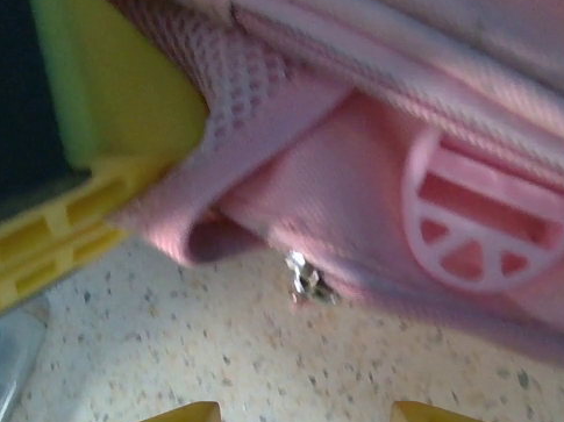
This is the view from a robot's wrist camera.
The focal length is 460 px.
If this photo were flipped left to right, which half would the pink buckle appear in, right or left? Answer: left
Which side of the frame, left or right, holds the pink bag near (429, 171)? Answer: right
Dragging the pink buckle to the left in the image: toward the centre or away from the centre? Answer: toward the centre
